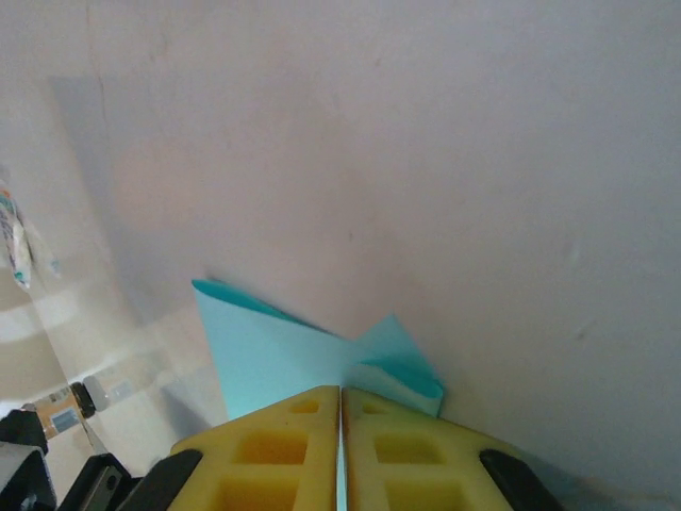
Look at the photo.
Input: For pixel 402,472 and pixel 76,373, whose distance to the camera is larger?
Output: pixel 76,373
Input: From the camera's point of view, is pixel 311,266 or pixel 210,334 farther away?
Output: pixel 210,334
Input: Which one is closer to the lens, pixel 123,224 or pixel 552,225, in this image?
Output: pixel 552,225
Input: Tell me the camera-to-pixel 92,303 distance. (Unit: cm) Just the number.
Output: 28.1
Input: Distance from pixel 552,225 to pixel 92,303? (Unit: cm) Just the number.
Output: 30.3
